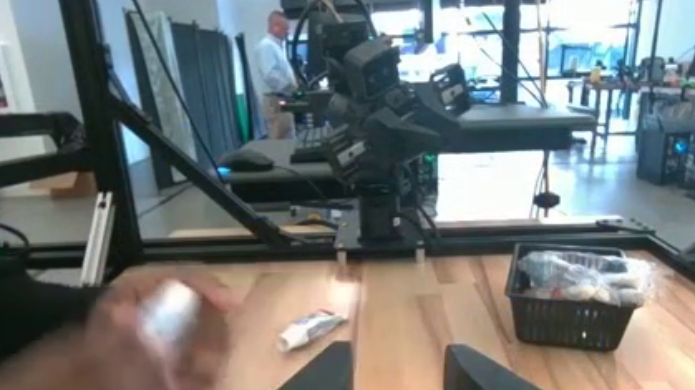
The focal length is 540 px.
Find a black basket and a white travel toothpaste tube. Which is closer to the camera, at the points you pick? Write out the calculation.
Black basket: at (578, 324), depth ≈ 47.1 cm
White travel toothpaste tube: at (312, 326), depth ≈ 53.6 cm
Depths: 47.1 < 53.6
Closer to the camera: black basket
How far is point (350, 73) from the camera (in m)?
0.574
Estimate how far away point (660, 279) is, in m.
0.633
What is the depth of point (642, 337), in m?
0.506
